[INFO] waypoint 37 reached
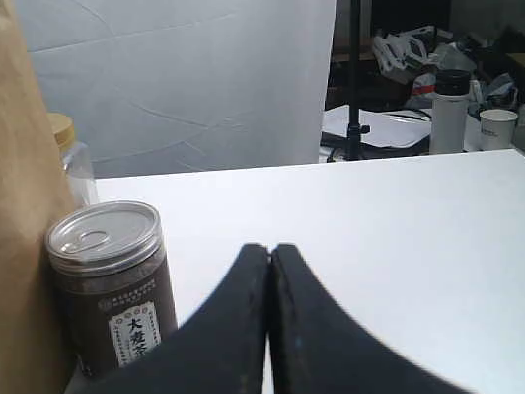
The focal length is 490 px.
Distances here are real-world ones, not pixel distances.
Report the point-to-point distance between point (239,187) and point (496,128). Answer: Around 778 millimetres, point to point.
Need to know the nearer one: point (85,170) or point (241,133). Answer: point (85,170)
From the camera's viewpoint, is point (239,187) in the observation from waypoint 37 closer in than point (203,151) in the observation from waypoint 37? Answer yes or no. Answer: Yes.
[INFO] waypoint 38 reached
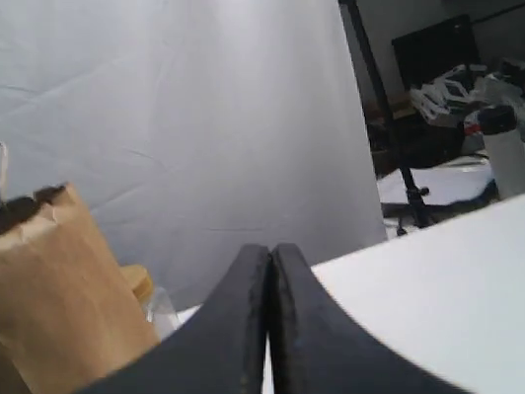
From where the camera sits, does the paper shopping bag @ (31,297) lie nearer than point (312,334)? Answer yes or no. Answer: No.
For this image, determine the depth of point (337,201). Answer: About 1103 millimetres.
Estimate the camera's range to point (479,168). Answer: 1203 millimetres or so.
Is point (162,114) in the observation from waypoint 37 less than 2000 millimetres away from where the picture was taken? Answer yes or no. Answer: Yes.
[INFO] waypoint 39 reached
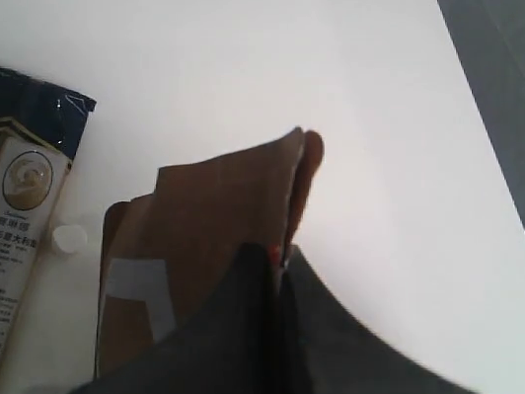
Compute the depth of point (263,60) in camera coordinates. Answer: Somewhere near 477 millimetres.
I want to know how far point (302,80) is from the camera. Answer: The depth is 487 millimetres.
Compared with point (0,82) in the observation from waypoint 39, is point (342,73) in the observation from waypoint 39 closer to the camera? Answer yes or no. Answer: No.
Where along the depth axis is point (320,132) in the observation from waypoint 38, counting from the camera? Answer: Roughly 1058 millimetres.
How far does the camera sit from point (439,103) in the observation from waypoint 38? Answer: About 3651 millimetres from the camera.
